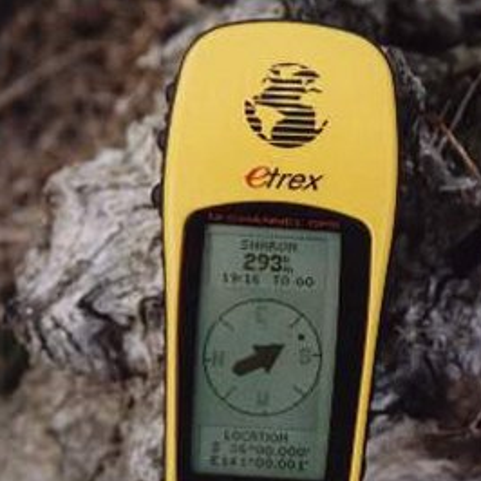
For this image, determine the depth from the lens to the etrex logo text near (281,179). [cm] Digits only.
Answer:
50.3
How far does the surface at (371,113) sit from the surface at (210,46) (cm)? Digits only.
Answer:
4.0
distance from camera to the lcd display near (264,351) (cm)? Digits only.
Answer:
50.9
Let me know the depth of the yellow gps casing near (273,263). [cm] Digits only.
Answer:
50.6
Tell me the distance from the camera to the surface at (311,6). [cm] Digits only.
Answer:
55.2
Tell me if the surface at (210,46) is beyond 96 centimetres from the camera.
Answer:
no
